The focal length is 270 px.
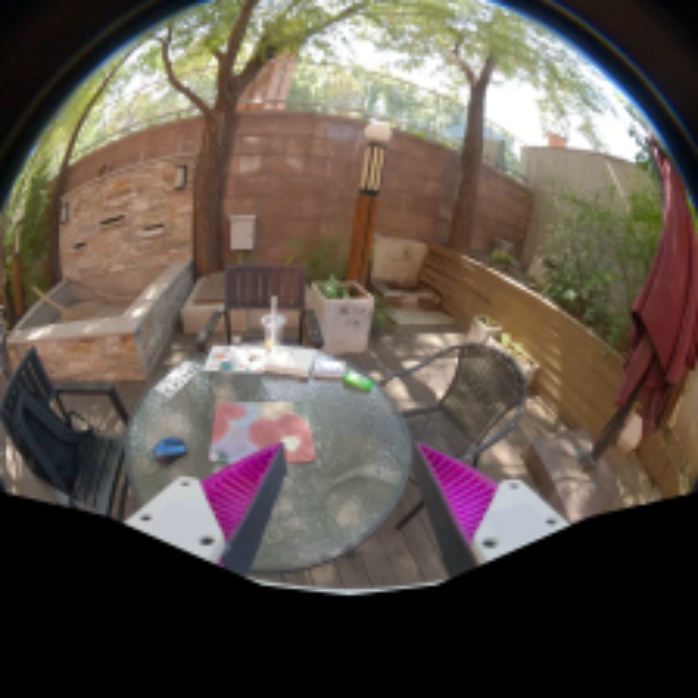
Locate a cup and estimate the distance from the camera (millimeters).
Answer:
(272,325), 906 millimeters

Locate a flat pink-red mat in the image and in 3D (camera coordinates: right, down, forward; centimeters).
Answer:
(269, 431), at (-20.1, 21.0, 64.5)

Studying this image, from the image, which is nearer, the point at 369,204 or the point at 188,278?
the point at 369,204

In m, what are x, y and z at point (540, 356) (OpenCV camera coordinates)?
(1.830, 0.082, 2.140)

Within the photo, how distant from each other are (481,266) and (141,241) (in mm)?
4189

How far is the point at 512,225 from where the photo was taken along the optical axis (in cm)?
412.1

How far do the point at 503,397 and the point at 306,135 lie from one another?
3545 millimetres

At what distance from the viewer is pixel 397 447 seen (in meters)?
0.658

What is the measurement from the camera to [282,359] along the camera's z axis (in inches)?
34.16

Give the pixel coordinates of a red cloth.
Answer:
(665,297)

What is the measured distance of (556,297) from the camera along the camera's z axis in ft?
7.517

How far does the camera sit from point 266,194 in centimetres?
296.0

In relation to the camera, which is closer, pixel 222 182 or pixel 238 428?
pixel 238 428

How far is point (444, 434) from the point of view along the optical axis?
1194 mm

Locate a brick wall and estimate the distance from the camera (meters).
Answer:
(297,188), 3.038 meters

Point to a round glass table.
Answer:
[344, 468]

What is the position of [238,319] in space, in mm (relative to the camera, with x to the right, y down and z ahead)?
(-1017, -264, 2348)

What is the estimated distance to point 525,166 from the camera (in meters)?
3.570

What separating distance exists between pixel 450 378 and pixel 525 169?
4.806 meters

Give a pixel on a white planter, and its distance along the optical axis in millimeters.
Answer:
(341, 313), 2101 millimeters

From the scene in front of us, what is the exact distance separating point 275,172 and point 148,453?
343.1 centimetres

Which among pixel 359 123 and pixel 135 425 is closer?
pixel 135 425

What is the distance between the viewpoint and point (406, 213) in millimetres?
3575
